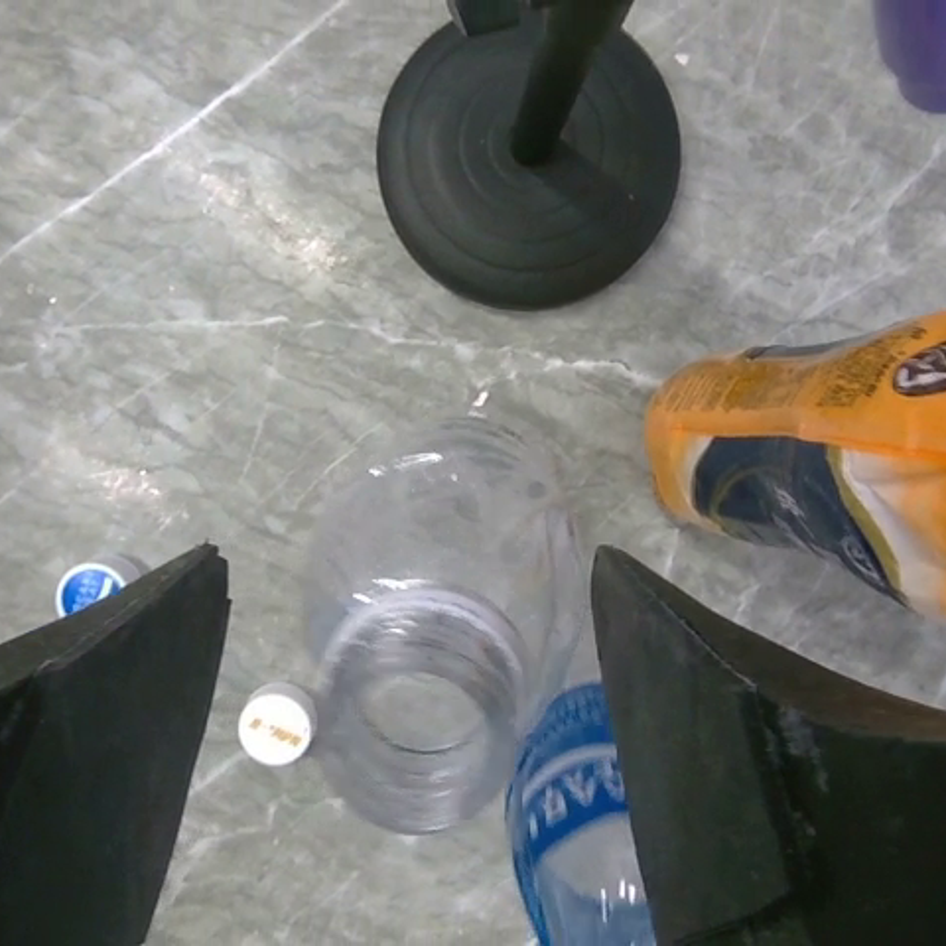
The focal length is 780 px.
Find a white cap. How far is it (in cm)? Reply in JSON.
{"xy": [276, 718], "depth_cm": 30.4}
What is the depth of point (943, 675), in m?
0.31
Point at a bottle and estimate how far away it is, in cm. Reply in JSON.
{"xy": [473, 513], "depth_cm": 30.0}
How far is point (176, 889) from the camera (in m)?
0.32
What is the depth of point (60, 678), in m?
0.09
